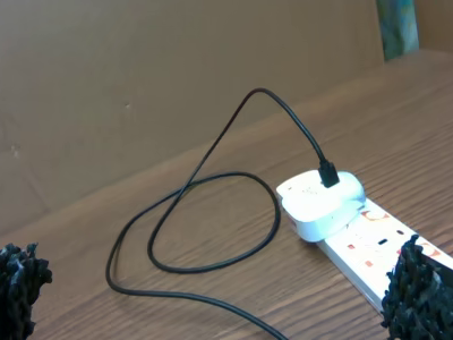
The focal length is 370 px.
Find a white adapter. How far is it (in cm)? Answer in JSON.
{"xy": [322, 207], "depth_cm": 31.3}
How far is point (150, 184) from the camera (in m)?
0.588
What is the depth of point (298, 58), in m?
0.659
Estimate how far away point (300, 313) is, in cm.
29.1
